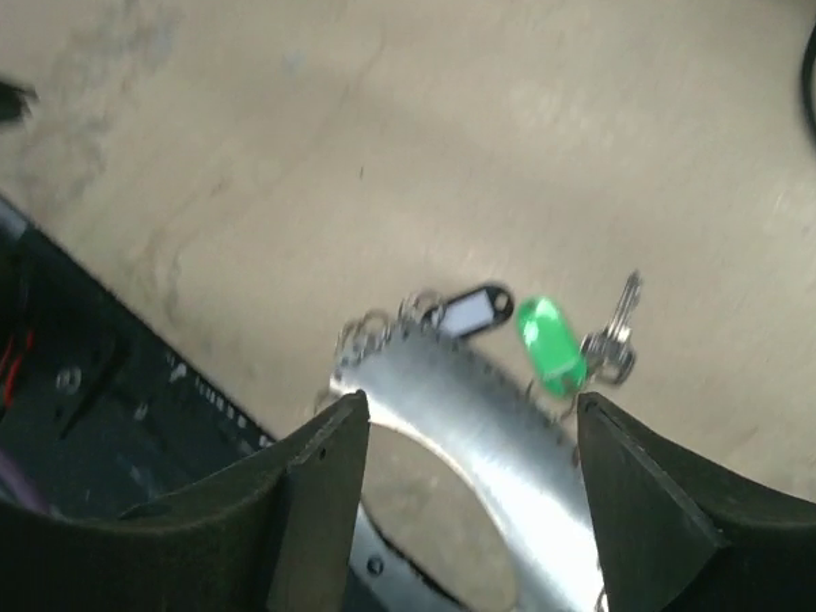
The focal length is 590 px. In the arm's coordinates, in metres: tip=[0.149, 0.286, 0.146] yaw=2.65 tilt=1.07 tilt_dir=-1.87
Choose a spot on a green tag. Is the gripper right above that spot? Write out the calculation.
Green tag: at (551, 343)
Spot straight below the gripper: (566, 454)
Error right in the picture ≈ -0.003 m
Error up in the picture ≈ 0.050 m
Picture right, in the arm's axes = (cos(yaw), sin(yaw)) = (cos(2.65), sin(2.65)) = (-0.882, 0.472)
Picture up, in the arm's axes = (-sin(yaw), cos(yaw)) = (-0.472, -0.882)
Move = error right × picture right + error up × picture up = -0.003 × (-0.882, 0.472) + 0.050 × (-0.472, -0.882) = (-0.021, -0.046) m
Goal = tip + move = (0.149, 0.286) + (-0.021, -0.046) = (0.128, 0.240) m
Distance to move = √((-0.021)² + (-0.046)²) = 0.051 m
Lined up (within 0.02 m)? 0.051 ≥ 0.02, so no
